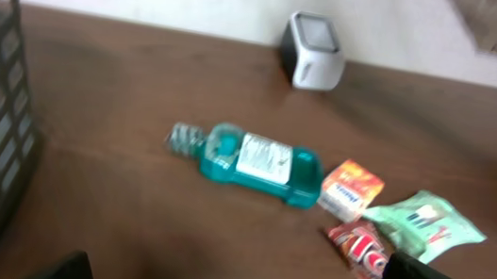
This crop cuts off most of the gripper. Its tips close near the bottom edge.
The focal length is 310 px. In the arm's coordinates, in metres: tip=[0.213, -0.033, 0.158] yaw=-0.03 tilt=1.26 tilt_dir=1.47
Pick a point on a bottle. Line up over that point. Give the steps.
Bottle: pixel (244, 159)
Where the gripper would land: below the image
Gap right in the image ≈ 0.042 m
Gap up in the image ≈ 0.193 m
Image right, in the arm's axes = (cos(yaw), sin(yaw)) = (cos(-0.03), sin(-0.03)) = (1.000, -0.030)
Image up, in the arm's axes = (-sin(yaw), cos(yaw)) = (0.030, 1.000)
Move = gap right × image right + gap up × image up = 0.042 × (1.000, -0.030) + 0.193 × (0.030, 1.000) = (0.048, 0.192) m
New position = tip + move = (0.213, -0.033) + (0.048, 0.192) = (0.261, 0.159) m
Distance to move = √(0.048² + 0.192²) = 0.198 m
Lined up before the move (within 0.02 m)? 0.198 ≥ 0.02, so no
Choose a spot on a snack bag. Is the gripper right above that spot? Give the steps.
Snack bag: pixel (351, 188)
Where the gripper would land: below the image
Gap right in the image ≈ 0.170 m
Gap up in the image ≈ 0.184 m
Image right, in the arm's axes = (cos(yaw), sin(yaw)) = (cos(-0.03), sin(-0.03)) = (1.000, -0.030)
Image up, in the arm's axes = (-sin(yaw), cos(yaw)) = (0.030, 1.000)
Move = gap right × image right + gap up × image up = 0.170 × (1.000, -0.030) + 0.184 × (0.030, 1.000) = (0.176, 0.179) m
New position = tip + move = (0.213, -0.033) + (0.176, 0.179) = (0.389, 0.146) m
Distance to move = √(0.176² + 0.179²) = 0.251 m
Lined up (within 0.02 m)? 0.251 ≥ 0.02, so no
